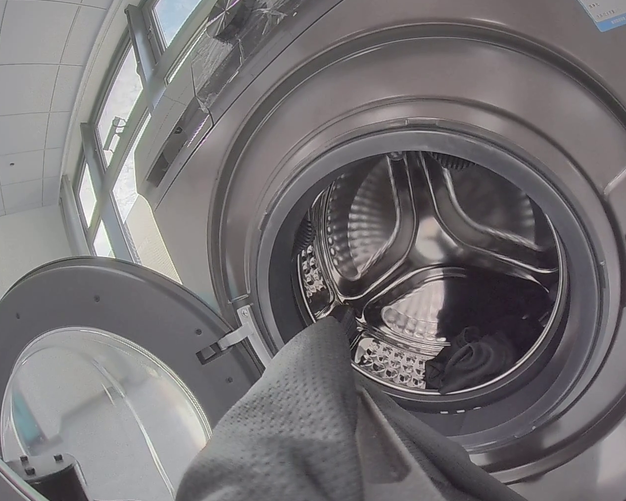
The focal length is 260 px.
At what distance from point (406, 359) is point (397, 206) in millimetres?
315

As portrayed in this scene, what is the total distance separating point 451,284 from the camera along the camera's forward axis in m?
0.440

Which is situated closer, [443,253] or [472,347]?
[472,347]

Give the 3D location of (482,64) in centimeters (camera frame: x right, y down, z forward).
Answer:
(10.4, -11.6, 11.8)

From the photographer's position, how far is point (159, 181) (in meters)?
0.325

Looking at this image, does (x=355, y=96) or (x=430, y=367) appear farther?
(x=430, y=367)

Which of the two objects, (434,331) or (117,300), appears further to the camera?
(434,331)

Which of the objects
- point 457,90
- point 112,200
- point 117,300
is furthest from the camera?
point 112,200

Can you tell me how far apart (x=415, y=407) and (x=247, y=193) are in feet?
1.053

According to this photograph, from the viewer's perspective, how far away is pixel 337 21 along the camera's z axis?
0.150 metres

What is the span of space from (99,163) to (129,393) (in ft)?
10.184

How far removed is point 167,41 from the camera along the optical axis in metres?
1.343

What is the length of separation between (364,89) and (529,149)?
0.390 feet

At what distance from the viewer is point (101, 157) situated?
7.315 ft

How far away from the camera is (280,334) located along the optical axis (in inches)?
11.35

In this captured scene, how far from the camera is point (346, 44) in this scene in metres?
0.155

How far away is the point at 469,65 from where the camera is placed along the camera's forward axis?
0.123 meters

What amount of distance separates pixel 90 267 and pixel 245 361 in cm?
22.1

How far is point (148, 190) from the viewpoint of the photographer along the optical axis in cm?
34.5

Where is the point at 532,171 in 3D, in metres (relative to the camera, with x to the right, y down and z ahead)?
(0.134, -0.049, 0.122)

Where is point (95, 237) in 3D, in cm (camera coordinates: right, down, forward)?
(-288.5, -16.0, 282.1)

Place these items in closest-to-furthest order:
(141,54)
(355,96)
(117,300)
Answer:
(355,96), (117,300), (141,54)

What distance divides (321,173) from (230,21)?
166 millimetres
